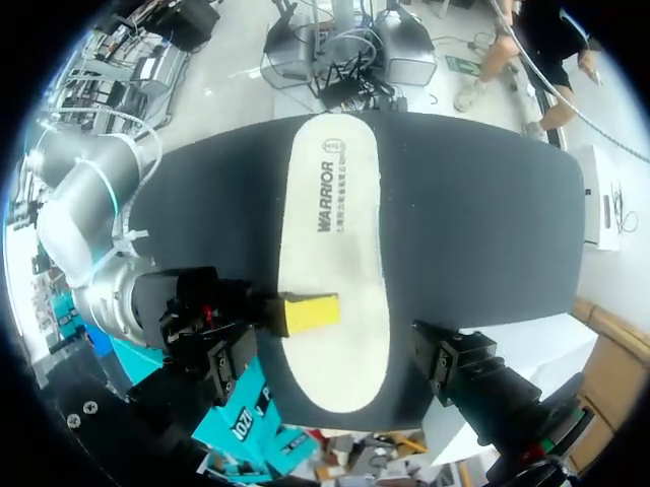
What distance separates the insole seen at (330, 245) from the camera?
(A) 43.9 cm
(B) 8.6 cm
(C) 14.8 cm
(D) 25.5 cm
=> C
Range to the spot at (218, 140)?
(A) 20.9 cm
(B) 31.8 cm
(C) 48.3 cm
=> B
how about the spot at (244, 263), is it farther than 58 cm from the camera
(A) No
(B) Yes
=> A
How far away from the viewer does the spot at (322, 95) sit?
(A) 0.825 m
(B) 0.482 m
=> A
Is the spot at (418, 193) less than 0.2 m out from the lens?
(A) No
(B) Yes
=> A
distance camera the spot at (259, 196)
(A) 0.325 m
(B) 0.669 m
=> A
